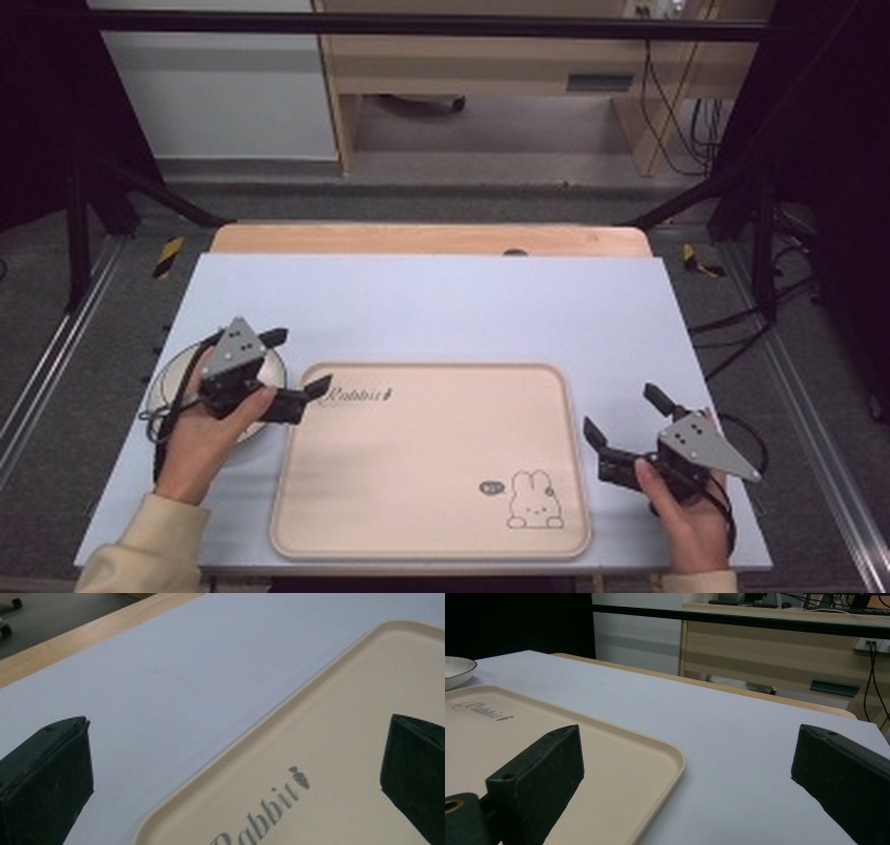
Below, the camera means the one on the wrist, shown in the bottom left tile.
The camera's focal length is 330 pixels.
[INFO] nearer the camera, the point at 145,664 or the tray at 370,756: tray at 370,756
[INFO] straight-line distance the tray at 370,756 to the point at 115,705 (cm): 22
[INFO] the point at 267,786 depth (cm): 23
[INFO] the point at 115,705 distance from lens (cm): 30
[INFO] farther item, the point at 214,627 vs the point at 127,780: point at 214,627
